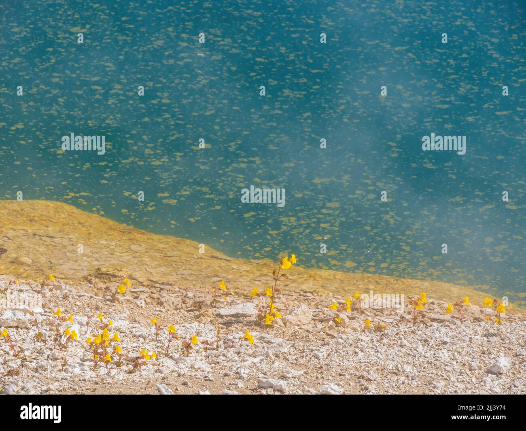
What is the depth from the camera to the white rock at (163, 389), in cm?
350.1
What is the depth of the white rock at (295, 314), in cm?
466.4
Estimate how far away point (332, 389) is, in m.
3.63
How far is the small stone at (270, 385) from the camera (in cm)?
361.5
